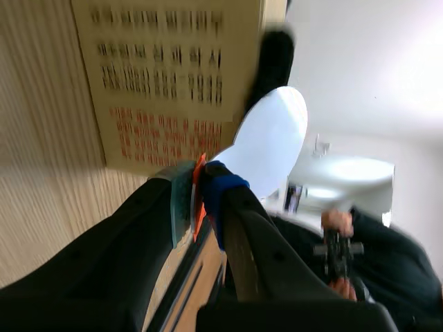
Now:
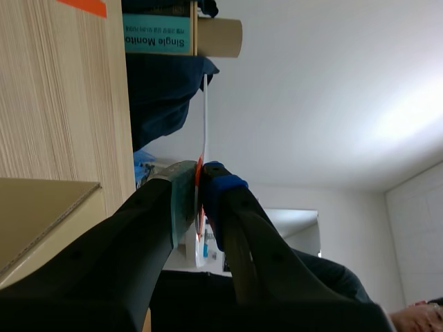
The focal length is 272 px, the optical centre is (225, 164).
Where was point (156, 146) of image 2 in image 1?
hidden
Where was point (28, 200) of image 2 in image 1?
out of view
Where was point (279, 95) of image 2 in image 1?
[386, 12]
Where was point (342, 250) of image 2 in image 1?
[418, 209]
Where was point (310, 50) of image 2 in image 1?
out of view
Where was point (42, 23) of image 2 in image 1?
out of view
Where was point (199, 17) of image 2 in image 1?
out of view
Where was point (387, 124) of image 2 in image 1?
out of view
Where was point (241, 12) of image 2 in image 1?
out of view
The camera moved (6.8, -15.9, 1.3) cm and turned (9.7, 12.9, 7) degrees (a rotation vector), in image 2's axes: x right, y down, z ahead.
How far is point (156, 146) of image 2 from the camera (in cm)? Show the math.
Same point in image 1: hidden, so can't triangulate
Depth ≈ 195.2 cm
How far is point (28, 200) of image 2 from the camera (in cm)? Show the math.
Same point in image 1: out of view, so can't triangulate
Depth ≈ 15.0 cm
